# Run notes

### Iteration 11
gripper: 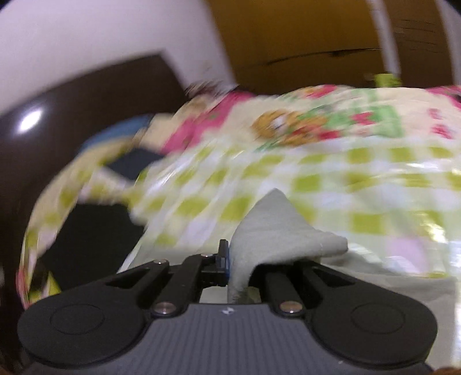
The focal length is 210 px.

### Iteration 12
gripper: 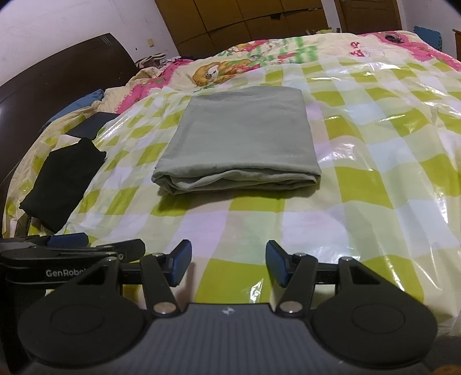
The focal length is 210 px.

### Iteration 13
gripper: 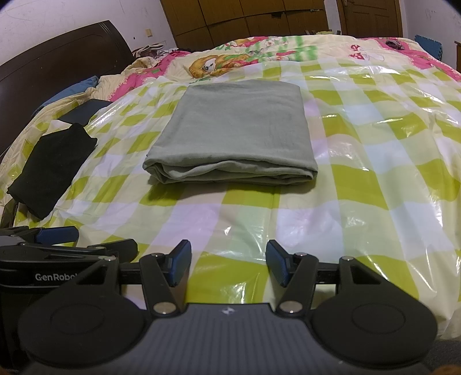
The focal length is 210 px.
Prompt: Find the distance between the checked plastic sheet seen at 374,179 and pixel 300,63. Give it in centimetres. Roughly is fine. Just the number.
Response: 48

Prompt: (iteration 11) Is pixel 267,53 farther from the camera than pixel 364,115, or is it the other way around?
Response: pixel 267,53

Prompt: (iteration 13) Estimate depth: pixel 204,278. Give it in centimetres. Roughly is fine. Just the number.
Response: 16

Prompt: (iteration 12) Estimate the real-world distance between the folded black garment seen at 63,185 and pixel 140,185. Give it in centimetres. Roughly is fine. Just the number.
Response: 25

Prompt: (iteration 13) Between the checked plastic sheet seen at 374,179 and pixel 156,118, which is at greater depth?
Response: pixel 156,118

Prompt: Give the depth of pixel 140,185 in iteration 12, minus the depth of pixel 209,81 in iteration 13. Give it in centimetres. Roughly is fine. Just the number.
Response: -28

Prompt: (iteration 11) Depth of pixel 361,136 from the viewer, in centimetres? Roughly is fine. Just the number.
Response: 44

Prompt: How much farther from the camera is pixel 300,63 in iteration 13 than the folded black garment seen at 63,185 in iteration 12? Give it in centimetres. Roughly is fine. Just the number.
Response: 12

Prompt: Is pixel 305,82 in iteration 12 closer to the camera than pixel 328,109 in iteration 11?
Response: Yes.

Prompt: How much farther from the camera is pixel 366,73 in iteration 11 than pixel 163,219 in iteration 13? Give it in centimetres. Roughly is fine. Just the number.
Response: 123

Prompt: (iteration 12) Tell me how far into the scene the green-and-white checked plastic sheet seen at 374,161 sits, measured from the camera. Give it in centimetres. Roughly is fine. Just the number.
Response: 20

